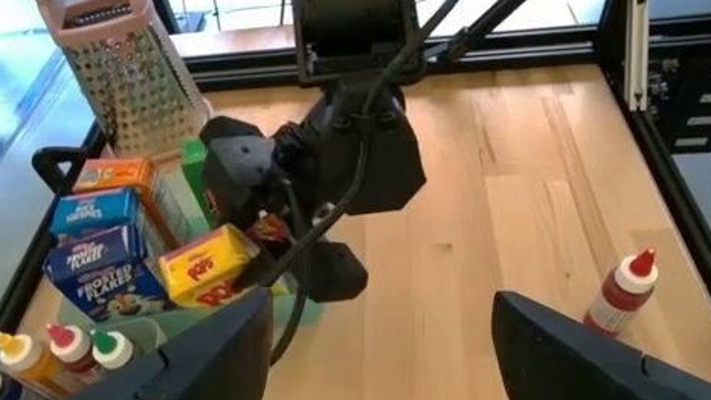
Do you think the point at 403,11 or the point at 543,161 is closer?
the point at 403,11

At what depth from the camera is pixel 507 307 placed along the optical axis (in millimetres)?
99

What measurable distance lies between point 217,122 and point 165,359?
36.5 centimetres

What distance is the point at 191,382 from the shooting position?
6.2cm

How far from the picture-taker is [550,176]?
1.949 ft

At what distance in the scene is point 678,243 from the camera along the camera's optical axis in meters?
0.519

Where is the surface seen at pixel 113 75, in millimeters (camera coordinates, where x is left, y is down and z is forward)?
(291, -149, 587)

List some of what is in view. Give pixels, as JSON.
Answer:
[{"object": "green tray", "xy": [185, 197]}]

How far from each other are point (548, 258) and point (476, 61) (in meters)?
0.337

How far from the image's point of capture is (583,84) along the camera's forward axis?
0.700m

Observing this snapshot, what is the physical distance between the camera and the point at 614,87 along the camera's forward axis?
0.689 meters

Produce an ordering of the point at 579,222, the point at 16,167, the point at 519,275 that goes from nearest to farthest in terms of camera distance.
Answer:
the point at 519,275
the point at 579,222
the point at 16,167

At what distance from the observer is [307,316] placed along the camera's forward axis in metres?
0.498

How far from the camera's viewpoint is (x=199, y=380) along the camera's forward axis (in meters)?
0.064

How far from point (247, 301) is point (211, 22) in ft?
8.913

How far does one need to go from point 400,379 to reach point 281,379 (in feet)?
0.366

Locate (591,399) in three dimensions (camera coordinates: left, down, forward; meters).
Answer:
(-0.034, 0.029, 0.071)

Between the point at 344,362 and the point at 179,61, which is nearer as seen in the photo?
the point at 344,362
